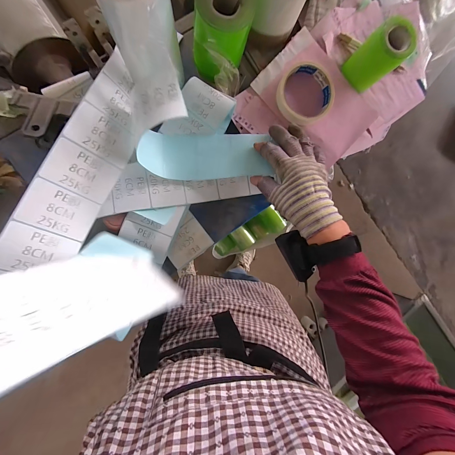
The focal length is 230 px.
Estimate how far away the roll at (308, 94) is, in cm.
36.9
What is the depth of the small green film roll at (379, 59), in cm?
35.6
